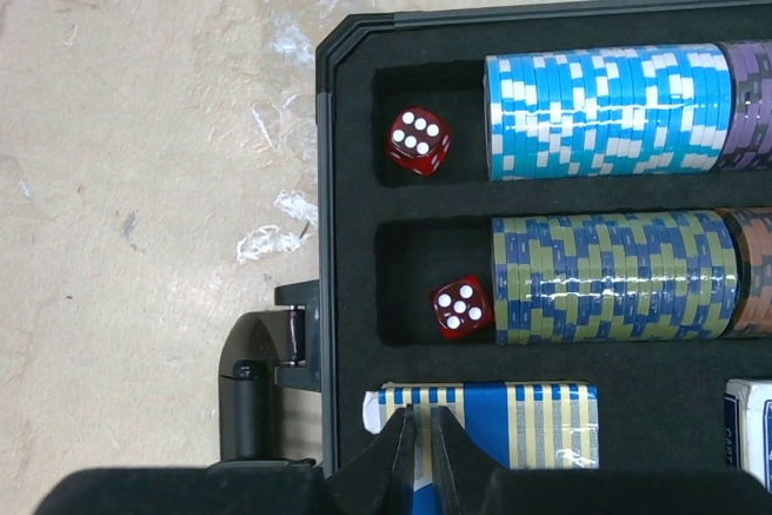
For a two-finger grasp, how wide is the red die seen at (419,138)?
2.0 cm.

How far away from the viewer does the red die seen at (419,138) sit?
17.1 cm.

